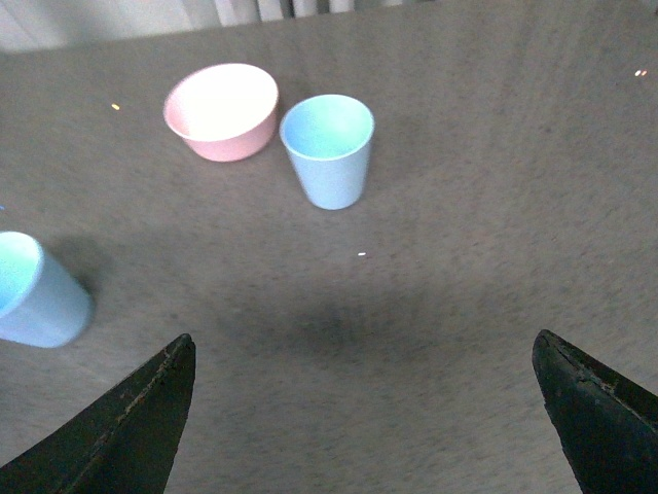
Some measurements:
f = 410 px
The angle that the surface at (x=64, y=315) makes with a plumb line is 6°.
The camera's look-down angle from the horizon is 57°.
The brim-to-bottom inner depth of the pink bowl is 4.4 cm.
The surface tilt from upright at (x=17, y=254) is 17°.
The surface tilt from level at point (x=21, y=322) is 84°.
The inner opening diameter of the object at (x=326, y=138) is 7.4 cm.
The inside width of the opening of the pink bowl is 11.6 cm.
